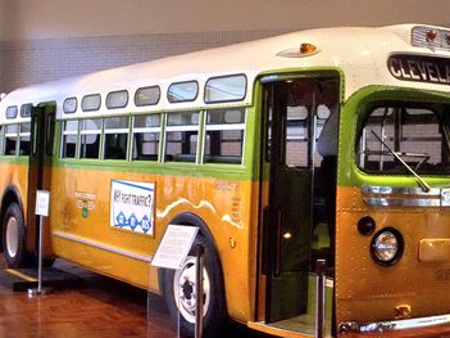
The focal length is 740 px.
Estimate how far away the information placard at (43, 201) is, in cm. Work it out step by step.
Edge pixels: (43, 190), (41, 216)
Physical span ≈ 30.1 cm
Apparent span = √((43 − 41)² + (216 − 190)²) = 26 px
Distance = focal length × physical span / apparent span = 740 × 30.1 / 26 = 856.7 cm
